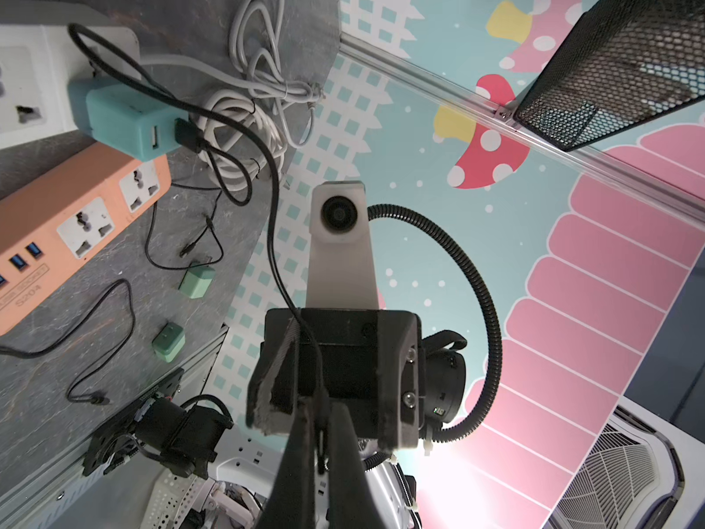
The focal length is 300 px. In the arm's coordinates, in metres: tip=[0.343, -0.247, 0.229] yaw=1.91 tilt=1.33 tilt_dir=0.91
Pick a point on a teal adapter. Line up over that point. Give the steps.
Teal adapter: pixel (126, 120)
Spot straight below the gripper: left of the picture
Offset right in the picture ≈ 0.072 m
Offset up in the picture ≈ -0.041 m
Picture right, in the arm's axes = (cos(yaw), sin(yaw)) = (cos(1.91), sin(1.91)) = (-0.333, 0.943)
Picture up, in the arm's axes = (-sin(yaw), cos(yaw)) = (-0.943, -0.333)
Move = offset right × picture right + offset up × picture up = 0.072 × (-0.333, 0.943) + (-0.041) × (-0.943, -0.333) = (0.015, 0.082) m
Target = tip + move = (0.343, -0.247) + (0.015, 0.082) = (0.358, -0.165) m
Length of the move = √(0.015² + 0.082²) = 0.083 m
Lined up already (within 0.02 m)? 0.083 ≥ 0.02, so no
